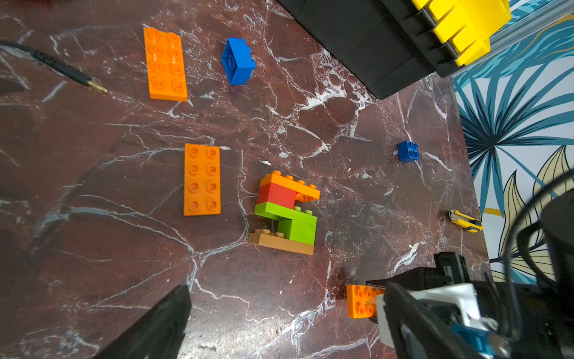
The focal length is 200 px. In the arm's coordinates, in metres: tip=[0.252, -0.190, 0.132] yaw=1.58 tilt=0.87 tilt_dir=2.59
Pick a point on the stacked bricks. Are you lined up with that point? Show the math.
Stacked bricks: pixel (285, 211)
Spot straight below the gripper: (218, 261)
Offset right in the picture ≈ 0.055 m
Offset up in the picture ≈ 0.044 m
Picture right, in the arm's axes = (cos(yaw), sin(yaw)) = (cos(1.58), sin(1.58)) = (-0.009, 1.000)
Picture up, in the arm's axes = (-sin(yaw), cos(yaw)) = (-1.000, -0.009)
Move = offset right * picture right + offset up * picture up = 0.055 * (-0.009, 1.000) + 0.044 * (-1.000, -0.009) = (-0.044, 0.055) m
New position = tip + move = (0.252, -0.190) + (-0.044, 0.055) = (0.208, -0.135) m
Distance to move = sqrt((-0.044)^2 + 0.055^2) = 0.070 m
Lined up (within 0.02 m)? 0.070 >= 0.02, so no
